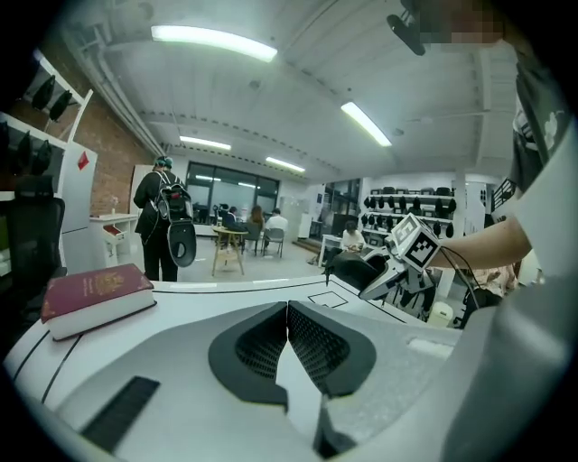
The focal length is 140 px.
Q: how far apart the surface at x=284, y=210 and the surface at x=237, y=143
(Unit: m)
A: approx. 2.76 meters
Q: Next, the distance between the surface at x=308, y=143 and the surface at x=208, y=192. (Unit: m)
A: approx. 3.65 meters
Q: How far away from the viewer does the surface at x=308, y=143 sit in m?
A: approx. 2.98 meters
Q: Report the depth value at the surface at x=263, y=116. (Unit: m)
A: approx. 2.16 meters
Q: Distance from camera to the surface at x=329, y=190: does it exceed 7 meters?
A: nope
